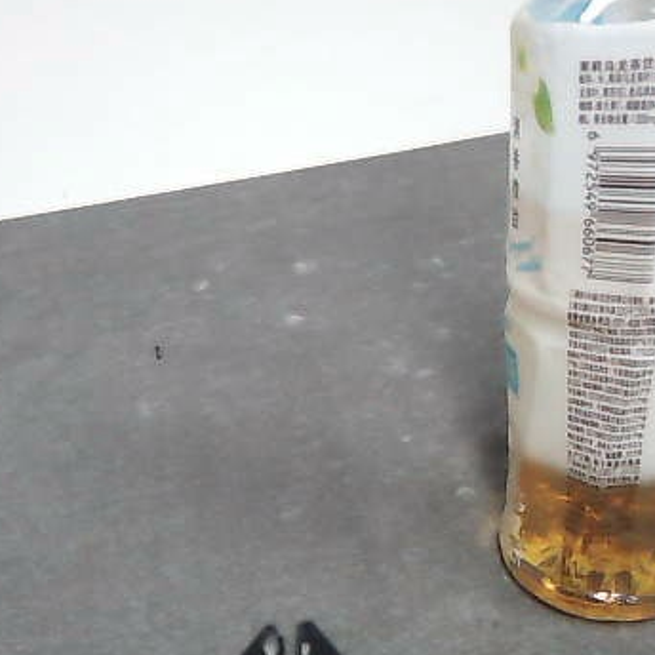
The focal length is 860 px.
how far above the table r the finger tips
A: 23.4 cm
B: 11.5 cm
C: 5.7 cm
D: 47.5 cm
B
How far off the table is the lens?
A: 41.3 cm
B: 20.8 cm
B
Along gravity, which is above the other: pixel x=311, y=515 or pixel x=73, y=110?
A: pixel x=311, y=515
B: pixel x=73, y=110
B
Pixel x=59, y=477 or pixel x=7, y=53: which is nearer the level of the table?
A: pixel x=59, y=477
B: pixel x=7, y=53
A
